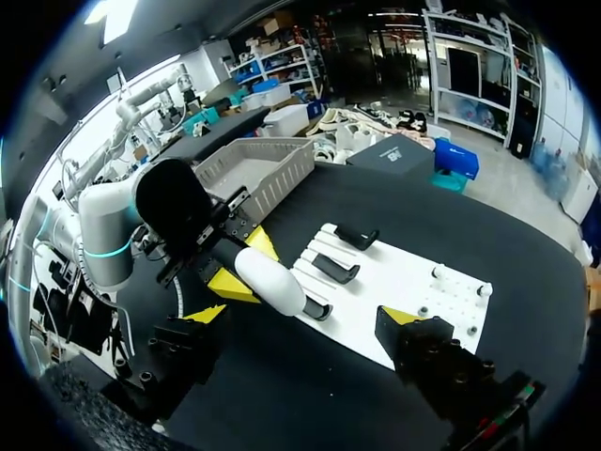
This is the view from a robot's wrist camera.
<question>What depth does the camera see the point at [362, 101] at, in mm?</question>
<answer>Approximately 2972 millimeters</answer>
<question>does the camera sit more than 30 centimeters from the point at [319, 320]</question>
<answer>Nope</answer>
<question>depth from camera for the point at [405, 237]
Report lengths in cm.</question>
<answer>Approximately 29.2 centimeters</answer>
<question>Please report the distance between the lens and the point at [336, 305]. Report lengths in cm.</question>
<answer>Approximately 24.8 centimeters</answer>
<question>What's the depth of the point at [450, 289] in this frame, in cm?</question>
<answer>Approximately 20.9 centimeters</answer>
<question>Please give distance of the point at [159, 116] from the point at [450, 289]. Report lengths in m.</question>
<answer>Approximately 4.017 meters</answer>
